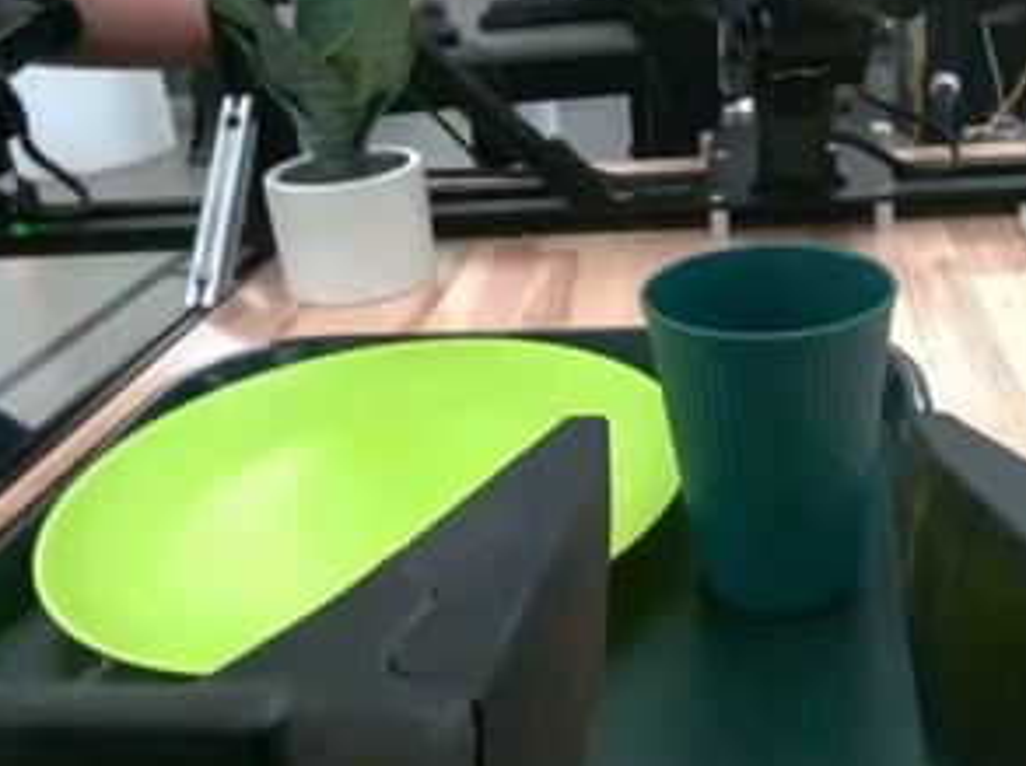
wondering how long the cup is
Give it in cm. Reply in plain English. The longest visible dimension of the cup is 12.4 centimeters.
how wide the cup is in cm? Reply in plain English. The span of the cup from edge to edge is 6.6 centimeters.
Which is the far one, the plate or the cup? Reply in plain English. Checking the plate against the cup, the farther from the camera turns out to be the plate.
